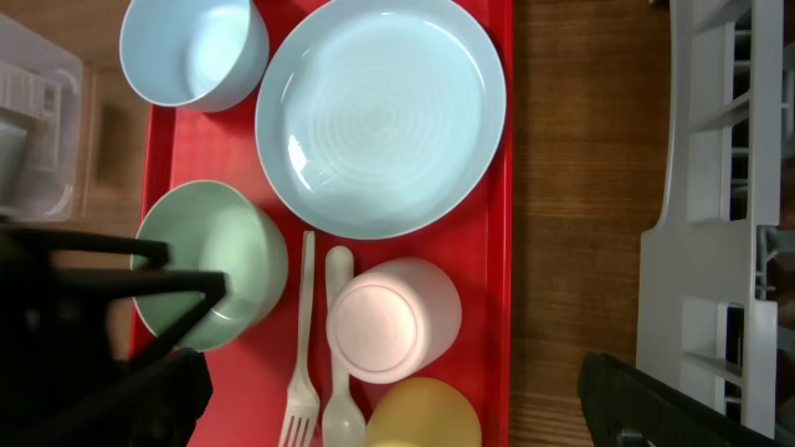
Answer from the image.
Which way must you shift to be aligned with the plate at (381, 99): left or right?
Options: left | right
left
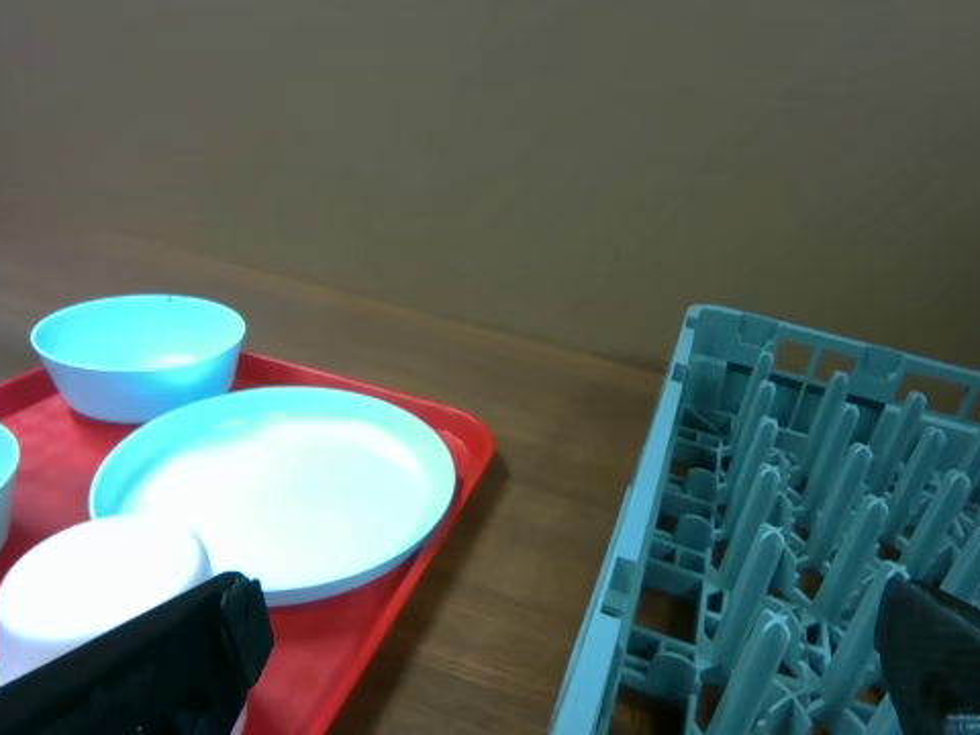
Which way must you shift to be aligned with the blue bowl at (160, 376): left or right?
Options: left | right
left
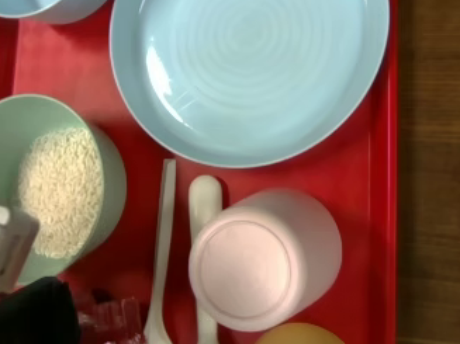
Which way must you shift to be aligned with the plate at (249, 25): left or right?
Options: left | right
left
